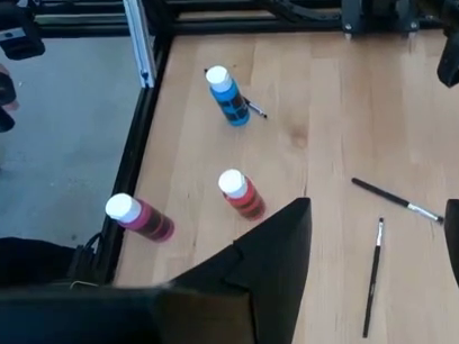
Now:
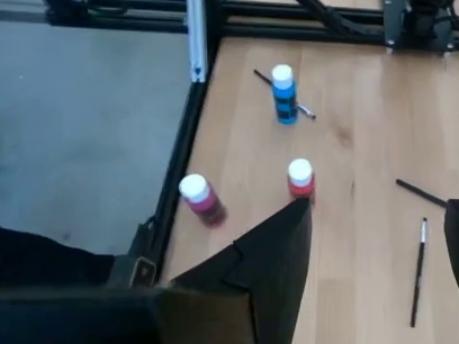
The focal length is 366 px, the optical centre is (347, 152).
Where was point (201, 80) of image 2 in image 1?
[150, 85]
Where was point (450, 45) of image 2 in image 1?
[413, 24]
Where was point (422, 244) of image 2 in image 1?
[377, 248]
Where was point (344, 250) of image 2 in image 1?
hidden
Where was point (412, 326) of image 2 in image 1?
[364, 337]
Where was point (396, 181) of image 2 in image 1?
[352, 180]
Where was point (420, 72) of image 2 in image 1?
[382, 57]
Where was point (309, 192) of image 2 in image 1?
[250, 201]
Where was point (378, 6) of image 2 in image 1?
out of view
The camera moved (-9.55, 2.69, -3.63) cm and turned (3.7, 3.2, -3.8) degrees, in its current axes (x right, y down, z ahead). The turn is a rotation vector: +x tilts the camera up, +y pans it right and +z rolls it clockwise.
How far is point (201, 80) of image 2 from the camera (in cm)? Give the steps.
Match in image 1: (150, 85)
Lens distortion: small
Corrected for the turn = (150, 85) rotated by (-3.7, -3.2, 3.8) degrees = (129, 94)
Shift in x = 129 - 201 = -72 px
Pixels from centre = 129 - 347 = -218 px
Depth = (focal length * move right - pixels from centre * move ahead) / shift = (366 * (-9.55) - (-218) * (-3.63)) / (-72) = (-3495.3 - 791.34) / (-72) = -4286.64 / (-72) = 59.5 cm
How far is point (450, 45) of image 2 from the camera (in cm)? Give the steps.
Match in image 1: (413, 24)
Lens distortion: small
Corrected for the turn = (413, 24) rotated by (-3.7, -3.2, 3.8) degrees = (398, 55)
Shift in x = 398 - 450 = -52 px
Pixels from centre = 398 - 347 = 51 px
Depth = (focal length * move right - pixels from centre * move ahead) / shift = (366 * (-9.55) - 51 * (-3.63)) / (-52) = (-3495.3 - (-185.13)) / (-52) = -3310.17 / (-52) = 63.7 cm
